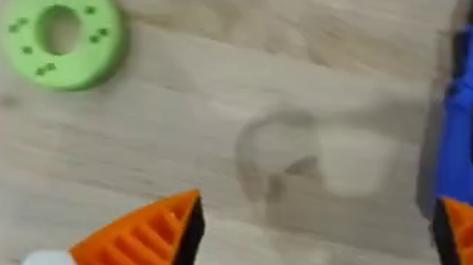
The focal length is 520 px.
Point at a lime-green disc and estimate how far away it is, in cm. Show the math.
Location: (73, 70)
Endpoints: (2, 32), (125, 32)
Size in pixels = 125 - 2 = 123 px
True size ~ 9.4 cm
Distance from the camera = focal length * true size / size in pixels = 520 * 9.4 / 123 = 39.7 cm
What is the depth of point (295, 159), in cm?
42.5
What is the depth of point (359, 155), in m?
0.424
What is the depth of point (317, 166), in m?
0.425
